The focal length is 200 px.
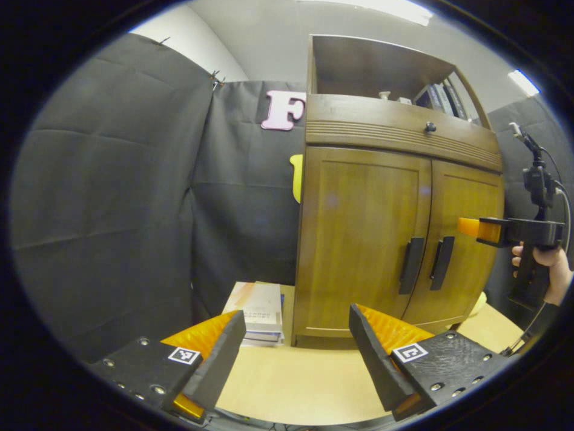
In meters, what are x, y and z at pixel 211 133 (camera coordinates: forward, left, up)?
(0.976, 0.447, 0.540)

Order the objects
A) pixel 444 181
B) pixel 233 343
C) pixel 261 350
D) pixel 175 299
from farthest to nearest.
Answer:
1. pixel 175 299
2. pixel 261 350
3. pixel 444 181
4. pixel 233 343

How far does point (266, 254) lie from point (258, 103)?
992 mm

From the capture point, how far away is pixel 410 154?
294mm

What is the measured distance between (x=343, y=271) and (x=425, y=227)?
19.0 cm

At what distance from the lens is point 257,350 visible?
0.440 meters

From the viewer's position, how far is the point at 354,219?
0.326 m

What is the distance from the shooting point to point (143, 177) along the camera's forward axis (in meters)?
0.671

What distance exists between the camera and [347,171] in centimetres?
31.8

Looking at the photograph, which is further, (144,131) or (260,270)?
(260,270)

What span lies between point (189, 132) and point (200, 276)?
0.958m

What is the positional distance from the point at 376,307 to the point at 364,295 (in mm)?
53

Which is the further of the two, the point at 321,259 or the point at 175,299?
the point at 175,299

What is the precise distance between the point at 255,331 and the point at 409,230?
20.38 inches

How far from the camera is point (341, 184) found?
32.3cm

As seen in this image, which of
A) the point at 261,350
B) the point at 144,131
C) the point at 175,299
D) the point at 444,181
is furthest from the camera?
the point at 175,299

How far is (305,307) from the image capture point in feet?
1.197

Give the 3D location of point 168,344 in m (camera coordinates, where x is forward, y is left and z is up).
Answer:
(0.071, 0.070, -0.084)

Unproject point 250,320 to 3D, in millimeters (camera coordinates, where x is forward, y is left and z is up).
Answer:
(490, 110, -354)

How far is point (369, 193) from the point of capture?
0.317m

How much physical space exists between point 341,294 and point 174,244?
874mm

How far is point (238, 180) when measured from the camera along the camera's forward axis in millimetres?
992

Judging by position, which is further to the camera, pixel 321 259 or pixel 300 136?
pixel 300 136
